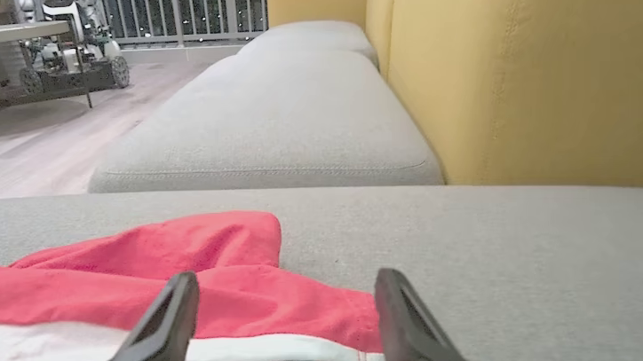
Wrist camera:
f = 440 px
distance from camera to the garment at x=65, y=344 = 18.4 centimeters.
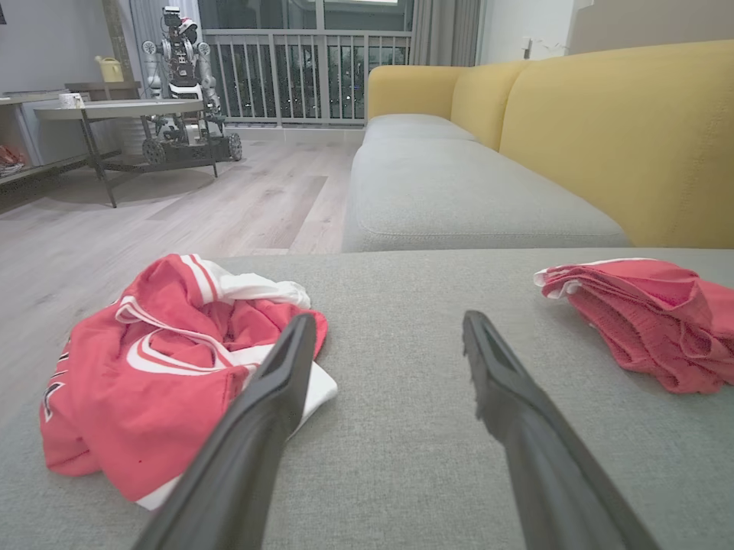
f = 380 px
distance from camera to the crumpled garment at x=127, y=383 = 21.8 centimeters.
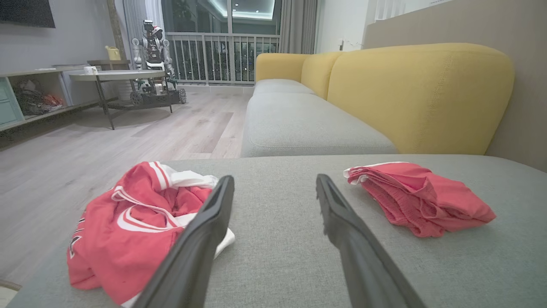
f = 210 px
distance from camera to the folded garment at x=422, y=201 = 26.9 centimeters.
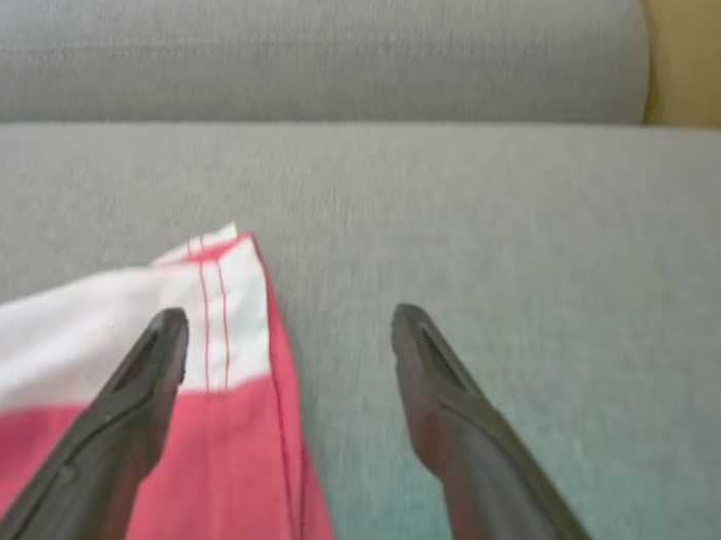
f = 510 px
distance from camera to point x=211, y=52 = 36.7 centimeters.
